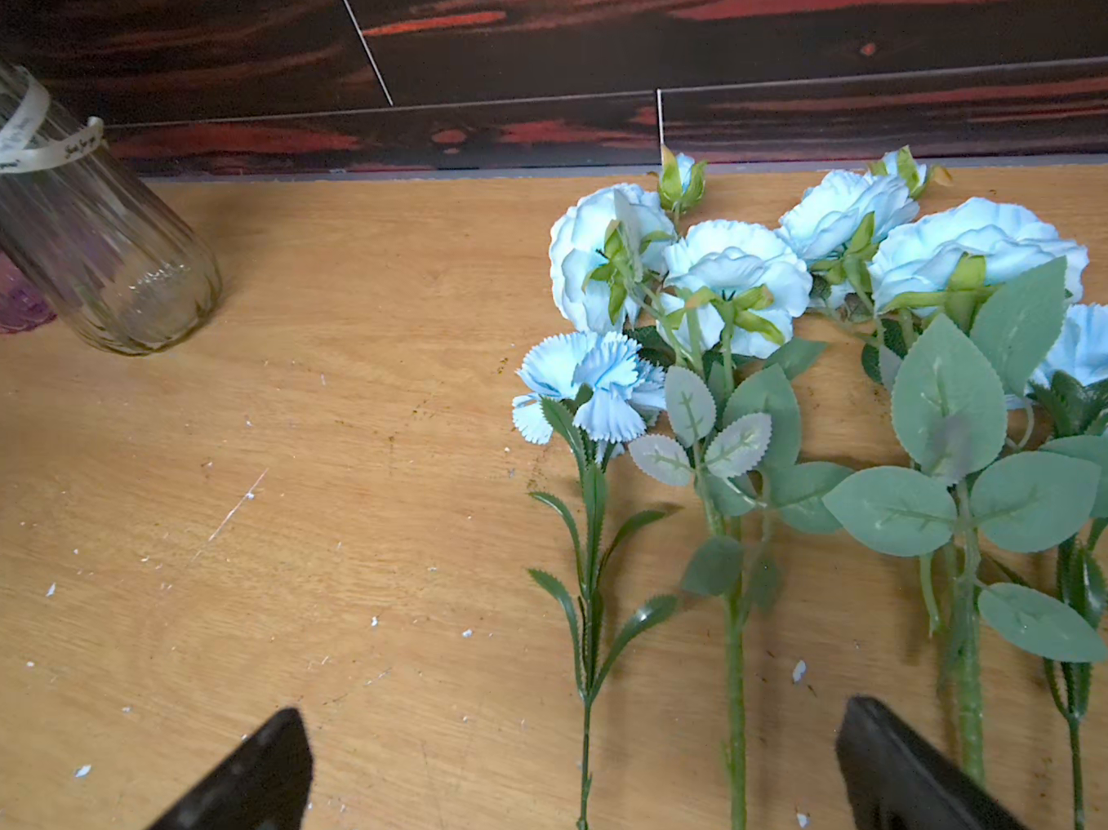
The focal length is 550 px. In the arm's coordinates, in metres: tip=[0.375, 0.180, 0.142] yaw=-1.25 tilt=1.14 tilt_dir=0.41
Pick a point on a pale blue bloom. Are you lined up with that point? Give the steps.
Pale blue bloom: pixel (573, 361)
Spot straight below the gripper: (633, 810)
Error right in the picture: about -0.011 m
Error up in the picture: about 0.152 m
Picture right, in the arm's axes = (cos(yaw), sin(yaw)) = (cos(-1.25), sin(-1.25)) = (0.315, -0.949)
Picture up, in the arm's axes = (-sin(yaw), cos(yaw)) = (0.949, 0.315)
Move = error right * picture right + error up * picture up = -0.011 * (0.315, -0.949) + 0.152 * (0.949, 0.315) = (0.141, 0.058) m
Goal = tip + move = (0.375, 0.180) + (0.141, 0.058) = (0.516, 0.238) m
Distance to move = sqrt(0.141^2 + 0.058^2) = 0.152 m
Lined up (within 0.02 m)? 0.152 >= 0.02, so no
